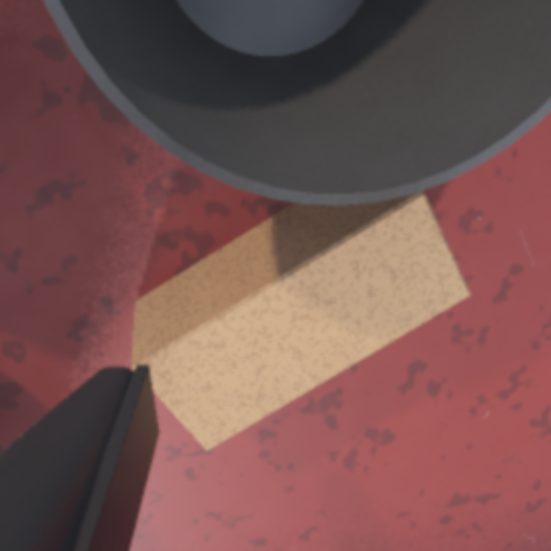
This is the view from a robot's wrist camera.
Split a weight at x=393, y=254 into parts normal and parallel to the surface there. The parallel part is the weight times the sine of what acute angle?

0°.

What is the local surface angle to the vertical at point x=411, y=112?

13°.

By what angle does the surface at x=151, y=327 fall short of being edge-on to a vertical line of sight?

0°.

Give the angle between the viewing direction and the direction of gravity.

30°.

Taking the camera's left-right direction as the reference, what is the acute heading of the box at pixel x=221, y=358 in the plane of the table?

29°.

